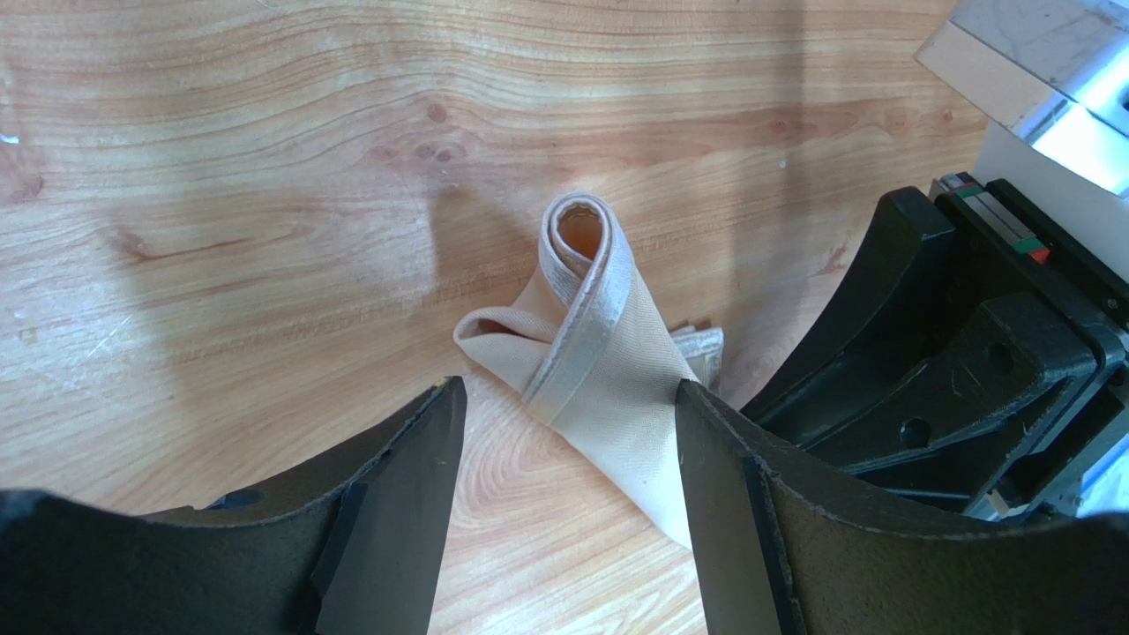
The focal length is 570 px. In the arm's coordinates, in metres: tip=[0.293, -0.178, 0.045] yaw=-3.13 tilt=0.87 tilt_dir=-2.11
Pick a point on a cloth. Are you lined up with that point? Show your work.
Cloth: at (578, 345)
Going straight down, the gripper lands at: (569, 395)
Error right in the image ≈ -0.003 m
Error up in the image ≈ 0.015 m
Image right, in the arm's axes = (cos(yaw), sin(yaw)) = (cos(-3.13), sin(-3.13)) = (-1.000, -0.012)
Image up, in the arm's axes = (-sin(yaw), cos(yaw)) = (0.012, -1.000)
Move = error right × image right + error up × image up = -0.003 × (-1.000, -0.012) + 0.015 × (0.012, -1.000) = (0.003, -0.015) m
Goal = tip + move = (0.293, -0.178) + (0.003, -0.015) = (0.296, -0.193) m
Distance to move = √(0.003² + (-0.015)²) = 0.015 m
Lined up (within 0.02 m)? 0.015 < 0.02, so yes
